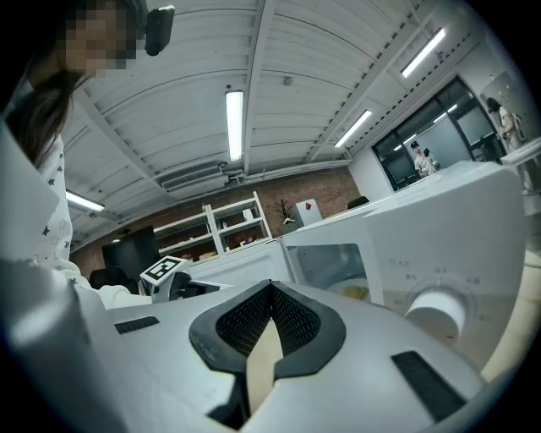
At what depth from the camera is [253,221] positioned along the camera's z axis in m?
2.586

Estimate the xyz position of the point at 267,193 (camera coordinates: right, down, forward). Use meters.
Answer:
(-0.100, -0.599, 3.424)

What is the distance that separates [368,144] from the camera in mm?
3549

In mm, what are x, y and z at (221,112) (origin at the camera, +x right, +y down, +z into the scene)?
(-788, -1623, 1609)

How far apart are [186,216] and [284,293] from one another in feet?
11.522

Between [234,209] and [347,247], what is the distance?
2.515 m

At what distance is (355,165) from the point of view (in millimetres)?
4270

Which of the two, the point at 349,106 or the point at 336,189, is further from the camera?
the point at 336,189

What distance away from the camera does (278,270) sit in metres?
0.376

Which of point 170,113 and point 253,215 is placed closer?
point 170,113

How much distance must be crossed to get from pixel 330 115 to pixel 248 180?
253.7cm

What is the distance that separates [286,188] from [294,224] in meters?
1.220

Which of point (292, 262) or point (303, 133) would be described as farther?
point (303, 133)

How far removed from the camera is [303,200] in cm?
358.2

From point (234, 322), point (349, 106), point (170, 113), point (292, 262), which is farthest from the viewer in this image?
point (349, 106)

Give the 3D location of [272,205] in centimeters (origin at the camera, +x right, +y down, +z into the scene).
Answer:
(3.6, -24.7, 334.4)

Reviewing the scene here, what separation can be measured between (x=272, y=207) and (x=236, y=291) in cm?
325.9

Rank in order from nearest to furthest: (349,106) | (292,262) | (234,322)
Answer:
(234,322)
(292,262)
(349,106)

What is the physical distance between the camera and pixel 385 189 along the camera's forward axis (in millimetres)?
3465

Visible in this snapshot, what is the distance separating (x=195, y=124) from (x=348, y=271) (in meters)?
2.571

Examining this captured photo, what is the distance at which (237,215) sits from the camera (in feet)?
9.414

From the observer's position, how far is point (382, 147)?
326.4cm

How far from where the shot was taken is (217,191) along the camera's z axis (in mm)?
3132
